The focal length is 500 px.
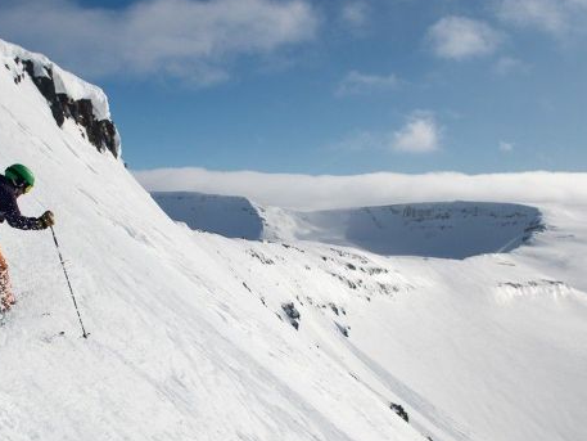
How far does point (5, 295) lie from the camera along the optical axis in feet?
20.5

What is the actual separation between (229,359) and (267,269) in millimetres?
56482

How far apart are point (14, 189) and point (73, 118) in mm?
31341

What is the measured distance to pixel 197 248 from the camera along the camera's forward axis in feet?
89.6

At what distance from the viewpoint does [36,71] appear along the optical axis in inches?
1289

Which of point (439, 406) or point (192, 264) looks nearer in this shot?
point (192, 264)

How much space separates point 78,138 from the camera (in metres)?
32.6

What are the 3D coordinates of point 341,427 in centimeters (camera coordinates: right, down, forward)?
(101, 467, 1166)

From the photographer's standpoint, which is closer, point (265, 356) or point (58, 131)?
point (265, 356)

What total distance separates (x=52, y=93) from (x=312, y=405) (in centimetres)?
3086

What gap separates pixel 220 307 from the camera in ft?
50.0

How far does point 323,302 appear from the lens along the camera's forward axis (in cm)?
7547

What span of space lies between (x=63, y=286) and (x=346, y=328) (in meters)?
65.9

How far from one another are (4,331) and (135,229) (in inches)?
516

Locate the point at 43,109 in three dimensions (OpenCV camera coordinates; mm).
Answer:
(-15847, -7032, 29499)

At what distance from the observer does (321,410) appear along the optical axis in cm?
1189

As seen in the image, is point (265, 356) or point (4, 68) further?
point (4, 68)

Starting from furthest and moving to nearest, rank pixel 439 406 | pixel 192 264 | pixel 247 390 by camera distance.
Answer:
pixel 439 406
pixel 192 264
pixel 247 390

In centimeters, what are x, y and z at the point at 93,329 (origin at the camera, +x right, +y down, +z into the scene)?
(-302, 166, 716)

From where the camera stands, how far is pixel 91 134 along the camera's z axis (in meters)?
36.6

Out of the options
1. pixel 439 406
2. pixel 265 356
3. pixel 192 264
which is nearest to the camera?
pixel 265 356

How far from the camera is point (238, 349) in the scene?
456 inches

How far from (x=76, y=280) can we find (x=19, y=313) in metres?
2.18
